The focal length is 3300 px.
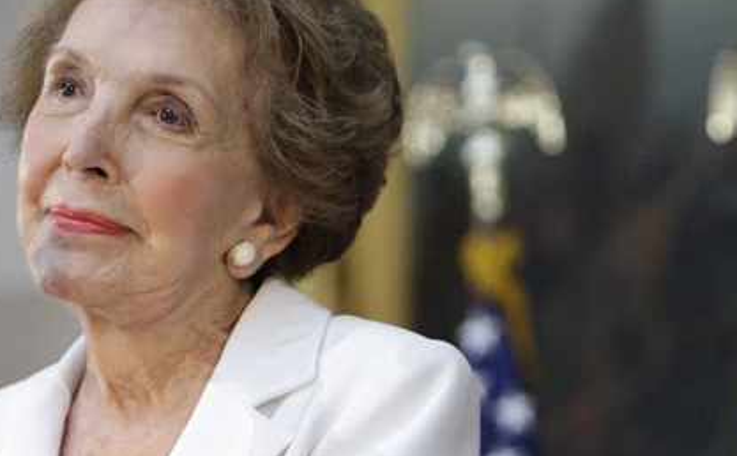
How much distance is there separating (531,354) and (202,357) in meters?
9.01

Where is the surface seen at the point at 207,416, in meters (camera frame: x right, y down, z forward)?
(-0.23, 0.27, 4.68)

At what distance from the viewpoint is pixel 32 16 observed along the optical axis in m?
5.48

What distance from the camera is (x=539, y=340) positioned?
14.0 metres

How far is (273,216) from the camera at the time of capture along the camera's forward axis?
5.15 metres

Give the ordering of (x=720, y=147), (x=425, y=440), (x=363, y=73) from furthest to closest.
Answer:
1. (x=720, y=147)
2. (x=363, y=73)
3. (x=425, y=440)

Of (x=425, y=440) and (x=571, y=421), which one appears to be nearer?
(x=425, y=440)

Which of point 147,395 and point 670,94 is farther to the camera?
point 670,94

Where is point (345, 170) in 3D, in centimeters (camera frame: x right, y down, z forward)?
(-4, -9, 519)

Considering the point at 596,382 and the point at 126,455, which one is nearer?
the point at 126,455

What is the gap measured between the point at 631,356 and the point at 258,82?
28.8 ft

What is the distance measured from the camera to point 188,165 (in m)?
4.81

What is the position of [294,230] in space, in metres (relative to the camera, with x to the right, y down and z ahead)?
(-0.12, 0.00, 5.20)

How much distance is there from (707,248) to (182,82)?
8887 mm

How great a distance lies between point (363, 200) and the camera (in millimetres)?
5359

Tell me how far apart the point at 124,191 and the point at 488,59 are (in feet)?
31.6

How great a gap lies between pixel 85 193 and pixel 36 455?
0.49m

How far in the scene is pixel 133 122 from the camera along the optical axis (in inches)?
189

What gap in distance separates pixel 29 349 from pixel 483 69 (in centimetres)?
267

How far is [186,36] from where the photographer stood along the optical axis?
4909 millimetres

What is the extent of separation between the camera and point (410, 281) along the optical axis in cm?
1438

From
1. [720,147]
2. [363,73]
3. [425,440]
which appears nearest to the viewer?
[425,440]

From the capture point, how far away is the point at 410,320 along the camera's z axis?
14.4 metres
